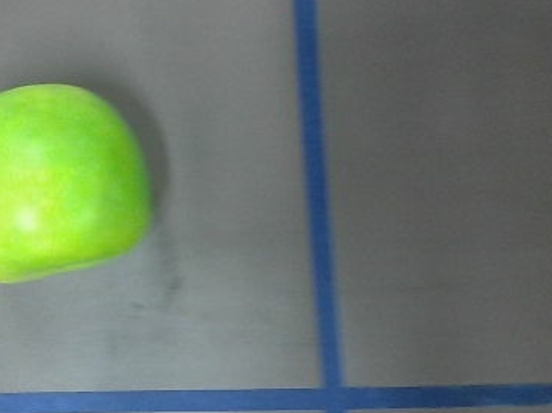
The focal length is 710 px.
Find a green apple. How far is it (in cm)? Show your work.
Location: (45, 190)
Edge pixels: (20, 87), (62, 272)
Size in pixels = √((62 - 20)² + (272 - 87)²) = 190 px
Real size ≈ 7.1 cm
Depth = focal length · real size / size in pixels = 710 · 7.1 / 190 = 26.5 cm
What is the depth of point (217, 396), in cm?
32.6
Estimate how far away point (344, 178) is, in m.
0.32
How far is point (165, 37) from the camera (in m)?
0.32
